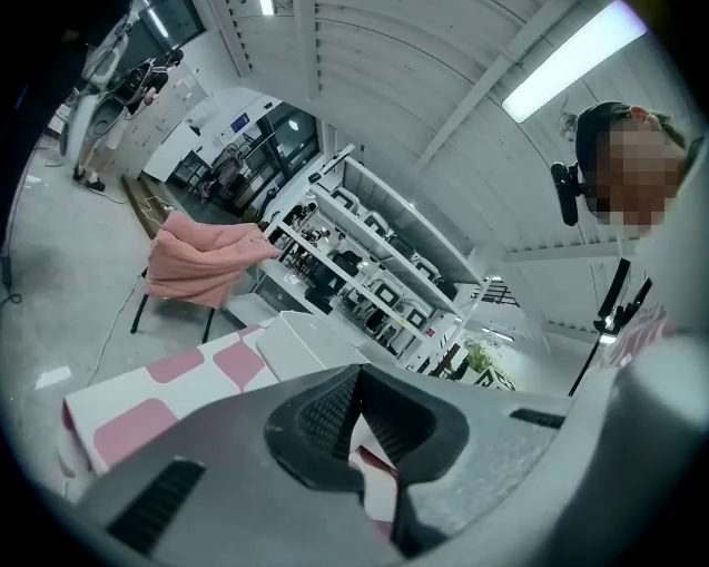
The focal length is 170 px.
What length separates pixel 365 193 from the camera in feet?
5.664

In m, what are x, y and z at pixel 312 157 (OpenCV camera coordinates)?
(-1.931, -5.699, 6.462)

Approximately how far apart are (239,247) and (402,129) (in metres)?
2.364

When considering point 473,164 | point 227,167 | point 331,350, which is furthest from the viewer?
point 227,167

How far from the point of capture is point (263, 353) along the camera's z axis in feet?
0.923

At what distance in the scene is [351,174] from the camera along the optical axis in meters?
1.574

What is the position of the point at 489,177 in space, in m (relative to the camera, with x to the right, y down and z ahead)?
(1.592, -1.263, 1.469)

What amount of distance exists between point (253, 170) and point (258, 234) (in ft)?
16.907

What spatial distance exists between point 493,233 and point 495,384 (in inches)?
112.90

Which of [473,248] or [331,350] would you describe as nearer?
[331,350]

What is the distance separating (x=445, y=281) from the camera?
1.721m

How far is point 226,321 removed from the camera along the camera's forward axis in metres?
1.406

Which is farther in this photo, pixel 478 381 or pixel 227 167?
pixel 227 167

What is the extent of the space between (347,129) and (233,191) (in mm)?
3943

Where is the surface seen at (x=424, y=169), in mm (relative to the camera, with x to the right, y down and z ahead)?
(985, -1613, 2007)

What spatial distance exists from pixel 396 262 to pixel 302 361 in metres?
1.456

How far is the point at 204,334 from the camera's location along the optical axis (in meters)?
0.942

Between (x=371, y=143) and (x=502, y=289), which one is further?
(x=502, y=289)

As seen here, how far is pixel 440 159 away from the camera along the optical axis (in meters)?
1.761

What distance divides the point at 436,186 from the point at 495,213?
0.911 m

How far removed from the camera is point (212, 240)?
110.5 cm

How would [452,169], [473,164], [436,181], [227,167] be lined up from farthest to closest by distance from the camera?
[227,167] → [436,181] → [452,169] → [473,164]

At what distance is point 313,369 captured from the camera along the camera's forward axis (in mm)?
248
